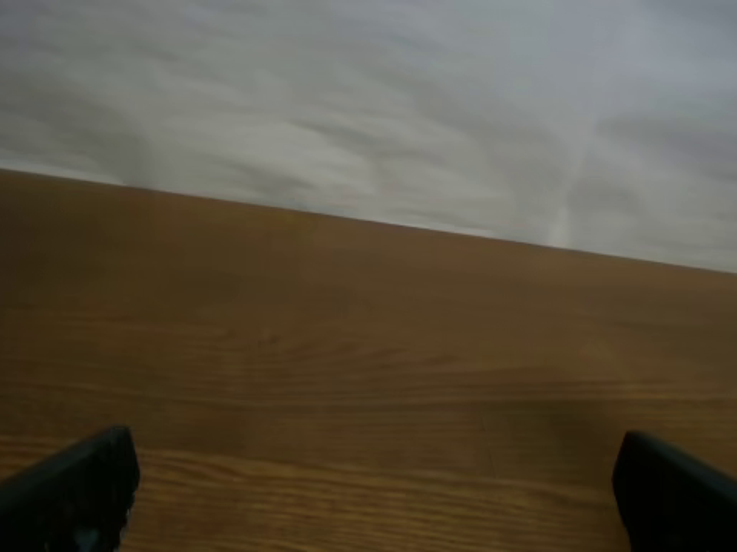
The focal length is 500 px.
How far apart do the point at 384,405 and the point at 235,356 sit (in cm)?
12.3

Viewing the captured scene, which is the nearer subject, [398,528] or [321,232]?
[398,528]

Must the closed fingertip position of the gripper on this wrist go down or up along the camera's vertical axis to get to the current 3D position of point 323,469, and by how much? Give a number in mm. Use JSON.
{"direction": "down", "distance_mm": 86}

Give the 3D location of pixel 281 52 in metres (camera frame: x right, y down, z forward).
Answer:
(-0.095, -0.246, 0.547)

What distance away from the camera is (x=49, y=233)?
50.4cm

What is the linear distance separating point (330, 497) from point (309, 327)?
0.17 m

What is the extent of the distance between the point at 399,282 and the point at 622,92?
0.34 metres

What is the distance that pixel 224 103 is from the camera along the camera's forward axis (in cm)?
57.5

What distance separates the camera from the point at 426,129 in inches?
23.34

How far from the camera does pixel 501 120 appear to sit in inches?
23.12

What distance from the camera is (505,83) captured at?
567 mm

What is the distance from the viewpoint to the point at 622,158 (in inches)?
23.99

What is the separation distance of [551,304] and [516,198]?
0.543 feet

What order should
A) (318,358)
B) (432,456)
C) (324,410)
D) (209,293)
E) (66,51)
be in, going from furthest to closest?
(66,51) → (209,293) → (318,358) → (324,410) → (432,456)

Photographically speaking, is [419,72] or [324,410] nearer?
[324,410]

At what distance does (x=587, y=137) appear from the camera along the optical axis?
59.6 centimetres

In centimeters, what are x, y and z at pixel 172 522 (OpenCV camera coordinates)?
(-10.7, 13.5, 27.0)

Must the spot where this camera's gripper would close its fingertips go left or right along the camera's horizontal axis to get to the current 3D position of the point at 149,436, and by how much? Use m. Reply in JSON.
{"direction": "left", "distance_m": 0.139}

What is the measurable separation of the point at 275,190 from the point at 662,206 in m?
0.50

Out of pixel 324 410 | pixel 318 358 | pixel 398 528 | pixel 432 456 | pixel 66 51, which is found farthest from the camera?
pixel 66 51

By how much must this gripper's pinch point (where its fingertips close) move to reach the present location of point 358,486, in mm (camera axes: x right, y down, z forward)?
(-7, 94, 209)

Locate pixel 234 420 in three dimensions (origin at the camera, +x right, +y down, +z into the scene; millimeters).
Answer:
(-90, 98, 335)

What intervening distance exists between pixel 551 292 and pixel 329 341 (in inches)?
10.92

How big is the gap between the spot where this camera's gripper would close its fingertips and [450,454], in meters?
0.26

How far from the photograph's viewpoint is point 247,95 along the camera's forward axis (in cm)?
57.0

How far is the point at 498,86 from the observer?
568mm

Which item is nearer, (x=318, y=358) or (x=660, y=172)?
(x=318, y=358)
